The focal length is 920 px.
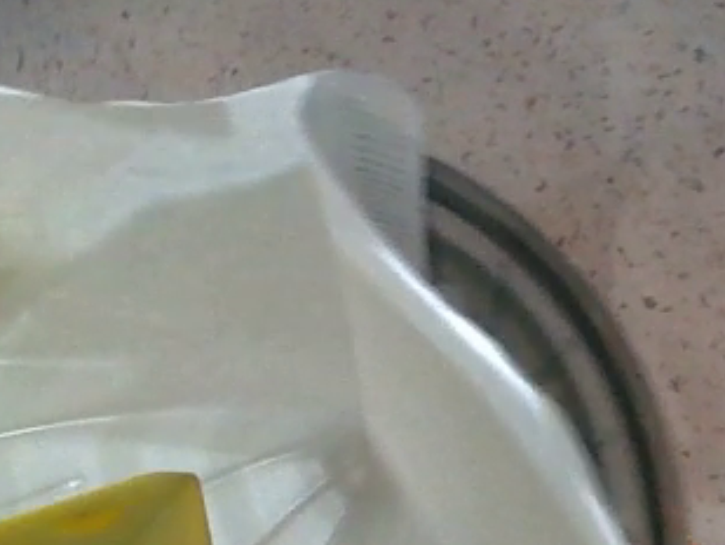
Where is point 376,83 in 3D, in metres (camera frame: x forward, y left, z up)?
(0.280, -0.004, 0.058)

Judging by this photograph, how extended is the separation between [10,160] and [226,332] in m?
0.04

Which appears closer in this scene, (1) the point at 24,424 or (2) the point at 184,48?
(1) the point at 24,424

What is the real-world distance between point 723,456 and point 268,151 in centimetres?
20.1

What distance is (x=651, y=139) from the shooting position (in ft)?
0.85

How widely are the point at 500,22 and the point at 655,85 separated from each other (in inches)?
1.98

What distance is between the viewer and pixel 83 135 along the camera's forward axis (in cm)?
10.9

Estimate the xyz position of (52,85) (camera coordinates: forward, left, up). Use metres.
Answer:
(0.304, 0.099, 0.061)

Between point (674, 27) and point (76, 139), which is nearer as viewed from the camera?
point (76, 139)

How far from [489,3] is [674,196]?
8.0 centimetres

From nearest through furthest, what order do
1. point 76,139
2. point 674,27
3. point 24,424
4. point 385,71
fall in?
point 76,139
point 24,424
point 674,27
point 385,71

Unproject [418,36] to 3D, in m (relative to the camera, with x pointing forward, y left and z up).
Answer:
(0.276, -0.017, 0.072)

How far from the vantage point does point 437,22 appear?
275 millimetres

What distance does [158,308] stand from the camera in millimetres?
132

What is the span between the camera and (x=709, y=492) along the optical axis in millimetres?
259

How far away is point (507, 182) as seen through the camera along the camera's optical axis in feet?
0.89

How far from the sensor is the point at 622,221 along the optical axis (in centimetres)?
26.3

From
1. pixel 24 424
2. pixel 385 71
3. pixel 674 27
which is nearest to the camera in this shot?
pixel 24 424

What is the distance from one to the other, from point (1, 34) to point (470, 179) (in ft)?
0.53

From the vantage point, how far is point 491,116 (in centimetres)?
27.2

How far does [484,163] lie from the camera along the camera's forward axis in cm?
27.2
